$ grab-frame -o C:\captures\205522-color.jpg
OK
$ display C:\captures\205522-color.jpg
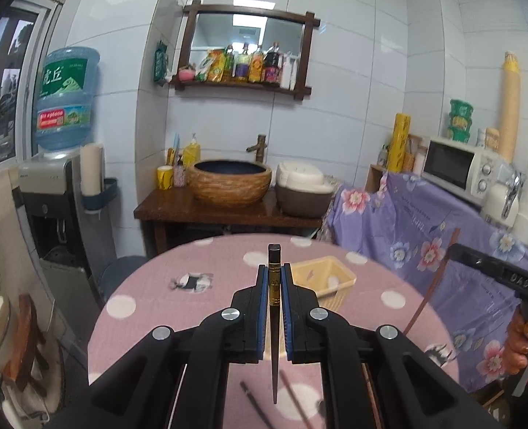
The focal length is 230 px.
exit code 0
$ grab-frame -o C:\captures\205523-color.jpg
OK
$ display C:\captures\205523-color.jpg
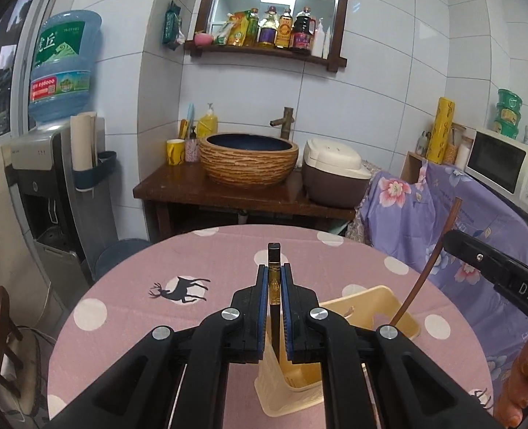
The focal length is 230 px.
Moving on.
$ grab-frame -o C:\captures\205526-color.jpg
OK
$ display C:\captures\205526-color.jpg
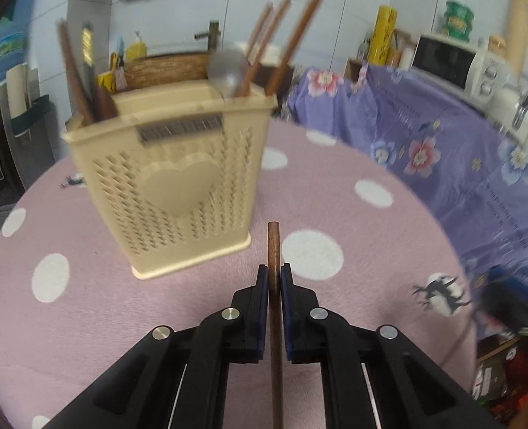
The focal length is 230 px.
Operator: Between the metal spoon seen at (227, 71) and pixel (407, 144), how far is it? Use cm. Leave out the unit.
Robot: 78.7
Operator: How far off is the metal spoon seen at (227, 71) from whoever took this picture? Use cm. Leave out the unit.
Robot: 15.5
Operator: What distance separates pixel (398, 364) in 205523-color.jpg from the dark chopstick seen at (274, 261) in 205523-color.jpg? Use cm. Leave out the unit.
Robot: 8.6
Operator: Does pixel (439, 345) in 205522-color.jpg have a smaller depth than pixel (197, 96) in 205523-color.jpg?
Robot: yes
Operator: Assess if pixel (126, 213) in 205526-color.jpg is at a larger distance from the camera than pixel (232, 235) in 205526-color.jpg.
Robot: no
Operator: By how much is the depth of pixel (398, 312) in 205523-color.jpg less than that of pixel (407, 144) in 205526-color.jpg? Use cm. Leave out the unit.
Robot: 50.9
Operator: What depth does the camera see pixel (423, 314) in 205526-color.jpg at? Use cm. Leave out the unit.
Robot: 18.9
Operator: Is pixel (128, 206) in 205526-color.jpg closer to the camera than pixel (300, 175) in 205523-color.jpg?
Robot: yes
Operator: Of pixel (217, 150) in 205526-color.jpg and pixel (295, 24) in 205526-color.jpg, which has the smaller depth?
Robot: pixel (217, 150) in 205526-color.jpg
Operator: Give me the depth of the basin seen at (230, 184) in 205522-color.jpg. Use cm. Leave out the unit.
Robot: 84.6
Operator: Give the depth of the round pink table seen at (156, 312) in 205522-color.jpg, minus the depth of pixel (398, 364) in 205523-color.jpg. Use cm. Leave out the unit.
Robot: 34.2
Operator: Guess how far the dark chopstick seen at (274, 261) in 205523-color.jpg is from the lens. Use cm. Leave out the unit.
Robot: 12.3
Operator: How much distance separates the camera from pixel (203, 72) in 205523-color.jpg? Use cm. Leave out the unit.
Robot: 90.1
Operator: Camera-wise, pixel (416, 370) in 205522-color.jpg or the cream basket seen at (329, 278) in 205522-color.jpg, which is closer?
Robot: pixel (416, 370) in 205522-color.jpg
